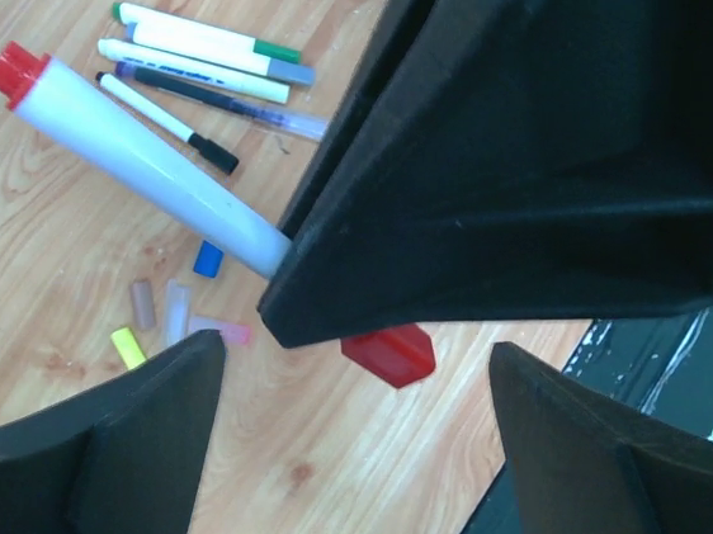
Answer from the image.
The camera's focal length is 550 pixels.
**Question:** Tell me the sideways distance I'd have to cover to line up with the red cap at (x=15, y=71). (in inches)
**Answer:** left: 1.8 in

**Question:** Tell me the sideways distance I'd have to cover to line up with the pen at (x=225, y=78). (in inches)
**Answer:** left: 3.5 in

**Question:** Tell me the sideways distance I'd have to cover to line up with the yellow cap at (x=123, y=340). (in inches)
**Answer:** left: 5.8 in

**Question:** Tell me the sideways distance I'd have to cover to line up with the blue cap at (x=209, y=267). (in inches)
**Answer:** left: 3.7 in

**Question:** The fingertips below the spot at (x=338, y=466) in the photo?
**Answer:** no

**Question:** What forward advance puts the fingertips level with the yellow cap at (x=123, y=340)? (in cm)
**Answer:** about 10.7 cm

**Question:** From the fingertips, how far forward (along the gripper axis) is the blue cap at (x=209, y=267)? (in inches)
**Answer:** about 5.8 in

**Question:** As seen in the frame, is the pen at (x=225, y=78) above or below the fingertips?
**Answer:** above

